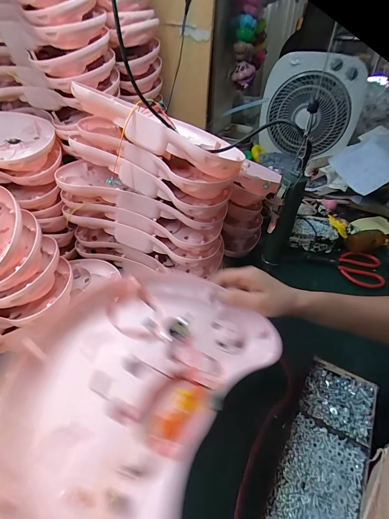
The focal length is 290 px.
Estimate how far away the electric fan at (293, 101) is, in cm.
102.0
